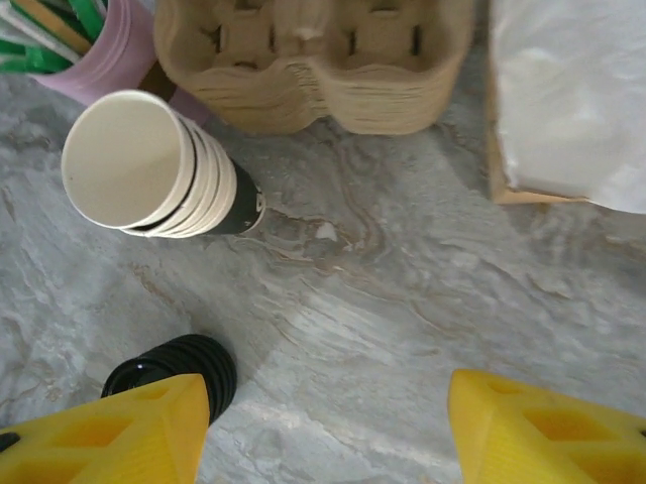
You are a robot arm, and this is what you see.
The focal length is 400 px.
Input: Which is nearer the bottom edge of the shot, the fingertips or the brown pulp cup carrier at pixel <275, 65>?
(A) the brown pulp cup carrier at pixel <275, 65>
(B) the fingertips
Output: B
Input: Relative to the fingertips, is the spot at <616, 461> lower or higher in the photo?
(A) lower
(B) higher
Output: A
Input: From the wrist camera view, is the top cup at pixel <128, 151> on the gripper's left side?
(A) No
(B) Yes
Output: B
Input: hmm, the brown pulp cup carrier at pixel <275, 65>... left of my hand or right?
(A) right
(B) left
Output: B
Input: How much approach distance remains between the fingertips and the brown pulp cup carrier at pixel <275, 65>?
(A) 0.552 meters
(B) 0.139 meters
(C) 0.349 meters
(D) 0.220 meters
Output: D
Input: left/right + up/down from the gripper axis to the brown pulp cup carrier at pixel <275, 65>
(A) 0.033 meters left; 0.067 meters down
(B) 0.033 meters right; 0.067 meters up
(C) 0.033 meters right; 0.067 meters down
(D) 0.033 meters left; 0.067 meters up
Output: D
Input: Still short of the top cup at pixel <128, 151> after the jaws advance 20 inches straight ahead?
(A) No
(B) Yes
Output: A
